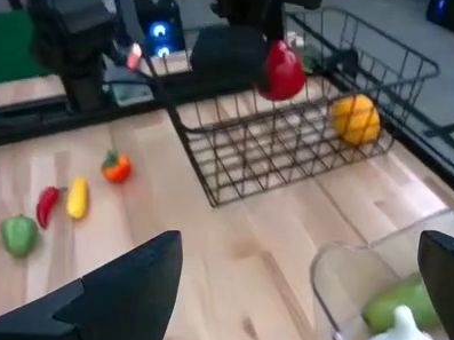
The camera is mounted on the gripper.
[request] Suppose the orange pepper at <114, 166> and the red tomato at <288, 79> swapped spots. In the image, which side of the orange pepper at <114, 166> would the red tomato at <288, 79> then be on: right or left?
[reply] left
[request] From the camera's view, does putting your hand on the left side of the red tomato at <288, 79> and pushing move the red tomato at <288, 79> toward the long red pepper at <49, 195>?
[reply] no
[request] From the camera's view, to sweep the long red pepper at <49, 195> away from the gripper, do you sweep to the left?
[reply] yes
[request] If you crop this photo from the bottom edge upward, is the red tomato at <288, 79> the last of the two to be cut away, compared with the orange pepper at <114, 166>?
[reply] yes
